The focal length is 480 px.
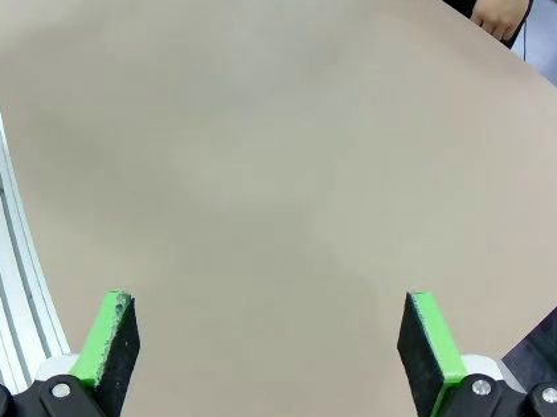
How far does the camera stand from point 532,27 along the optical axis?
93.12 inches

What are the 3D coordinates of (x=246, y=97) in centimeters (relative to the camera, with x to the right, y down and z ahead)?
(-3.1, -11.0, 46.3)

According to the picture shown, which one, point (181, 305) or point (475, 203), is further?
point (475, 203)

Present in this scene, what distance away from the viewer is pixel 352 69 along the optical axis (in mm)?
504

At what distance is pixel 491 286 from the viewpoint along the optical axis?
0.354 metres

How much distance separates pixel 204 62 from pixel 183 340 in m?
0.306

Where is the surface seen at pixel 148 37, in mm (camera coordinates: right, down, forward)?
(-150, -198, 516)

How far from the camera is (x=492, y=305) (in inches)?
13.58

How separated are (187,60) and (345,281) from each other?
0.976ft

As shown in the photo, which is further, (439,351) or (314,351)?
(314,351)

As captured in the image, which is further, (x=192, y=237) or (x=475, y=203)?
(x=475, y=203)

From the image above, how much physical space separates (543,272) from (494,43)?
0.350m

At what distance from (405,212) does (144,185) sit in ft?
0.721

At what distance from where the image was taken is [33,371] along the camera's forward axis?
1.370ft

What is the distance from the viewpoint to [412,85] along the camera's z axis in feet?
1.629

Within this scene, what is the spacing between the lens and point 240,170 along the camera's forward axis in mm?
405

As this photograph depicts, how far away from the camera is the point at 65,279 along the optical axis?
33.0cm
